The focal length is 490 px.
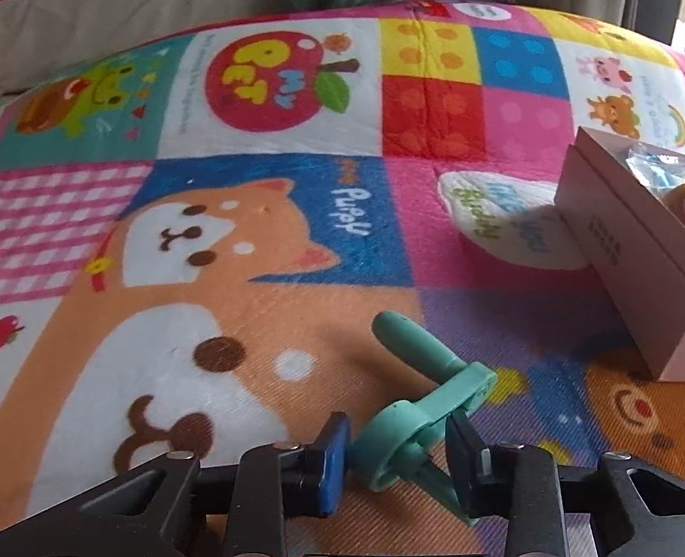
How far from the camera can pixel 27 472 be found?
0.473ft

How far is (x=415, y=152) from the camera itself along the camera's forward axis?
0.41 metres

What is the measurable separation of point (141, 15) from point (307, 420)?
115.2cm

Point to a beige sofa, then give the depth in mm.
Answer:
(134, 15), 969 mm

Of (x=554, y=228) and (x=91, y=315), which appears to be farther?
(x=554, y=228)

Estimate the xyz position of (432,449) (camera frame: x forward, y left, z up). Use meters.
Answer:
(0.144, -0.028, -0.054)

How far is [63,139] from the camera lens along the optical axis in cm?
39.3

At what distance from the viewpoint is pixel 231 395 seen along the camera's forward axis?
18.0 cm

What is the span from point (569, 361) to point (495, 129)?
28.5 cm

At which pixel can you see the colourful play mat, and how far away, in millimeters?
[264, 268], 253 millimeters

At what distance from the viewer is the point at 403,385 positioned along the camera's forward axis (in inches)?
7.49

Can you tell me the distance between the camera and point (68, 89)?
0.42m

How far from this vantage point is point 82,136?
395mm

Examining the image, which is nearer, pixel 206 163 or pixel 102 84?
pixel 206 163

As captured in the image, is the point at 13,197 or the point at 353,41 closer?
the point at 13,197

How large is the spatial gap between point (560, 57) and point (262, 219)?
383 mm

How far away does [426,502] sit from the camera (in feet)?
0.48

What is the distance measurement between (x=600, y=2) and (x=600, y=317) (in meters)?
0.82

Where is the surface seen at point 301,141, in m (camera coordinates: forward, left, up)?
(0.408, 0.037, 0.118)
